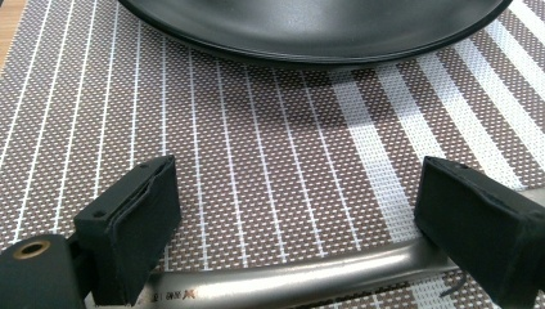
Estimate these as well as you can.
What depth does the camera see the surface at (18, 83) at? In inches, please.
The depth is 5.1 inches.
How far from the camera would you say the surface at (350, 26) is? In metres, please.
Looks like 0.136 metres.
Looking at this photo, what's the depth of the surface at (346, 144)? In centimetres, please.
Maybe 11.3 centimetres.
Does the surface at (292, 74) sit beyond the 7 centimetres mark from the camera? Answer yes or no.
Yes.
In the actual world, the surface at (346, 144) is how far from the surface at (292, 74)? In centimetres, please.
That's roughly 4.4 centimetres.
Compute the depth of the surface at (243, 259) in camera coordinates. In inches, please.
It's roughly 3.6 inches from the lens.
